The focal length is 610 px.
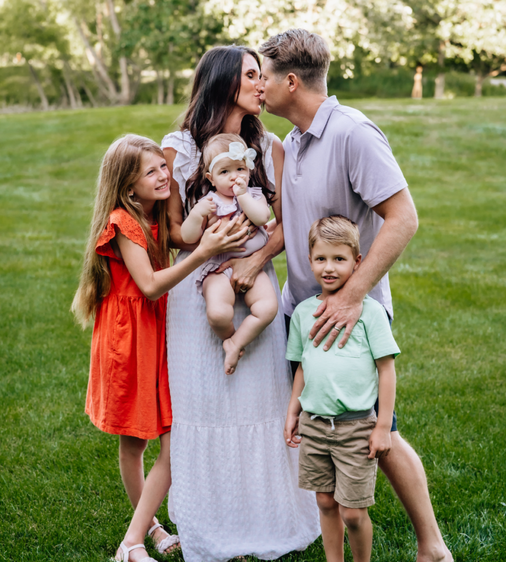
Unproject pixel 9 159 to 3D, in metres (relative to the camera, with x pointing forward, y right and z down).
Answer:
(16.00, -6.39, -3.19)

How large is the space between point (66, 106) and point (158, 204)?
141 feet

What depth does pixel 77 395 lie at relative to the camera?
4676 mm

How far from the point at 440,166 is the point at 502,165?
58.3 inches

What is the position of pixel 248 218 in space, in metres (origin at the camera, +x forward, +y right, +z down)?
(2.61, -0.02, -0.27)

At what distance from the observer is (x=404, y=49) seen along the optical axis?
28141 millimetres

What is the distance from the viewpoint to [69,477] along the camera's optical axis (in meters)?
3.60

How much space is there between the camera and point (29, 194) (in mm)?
12828

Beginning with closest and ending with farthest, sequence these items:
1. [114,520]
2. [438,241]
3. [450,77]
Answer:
[114,520], [438,241], [450,77]

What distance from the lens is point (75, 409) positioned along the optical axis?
4.47 m

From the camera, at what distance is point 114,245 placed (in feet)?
9.08

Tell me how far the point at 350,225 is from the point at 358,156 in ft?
0.91

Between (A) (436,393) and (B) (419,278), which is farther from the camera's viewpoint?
(B) (419,278)

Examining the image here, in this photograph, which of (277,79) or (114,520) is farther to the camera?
(114,520)

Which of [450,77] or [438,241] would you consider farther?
[450,77]

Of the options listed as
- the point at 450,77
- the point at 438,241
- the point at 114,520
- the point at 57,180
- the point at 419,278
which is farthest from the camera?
the point at 450,77

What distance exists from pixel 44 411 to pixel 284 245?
2.56 metres

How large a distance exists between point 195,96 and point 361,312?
1.25 m

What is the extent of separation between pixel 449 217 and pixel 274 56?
353 inches

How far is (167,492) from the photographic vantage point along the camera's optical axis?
2926 mm

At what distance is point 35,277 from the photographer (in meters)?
7.72

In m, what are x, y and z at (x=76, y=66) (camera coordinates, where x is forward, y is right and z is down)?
(40.12, -11.62, -14.11)

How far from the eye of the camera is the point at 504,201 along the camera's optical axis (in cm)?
1179
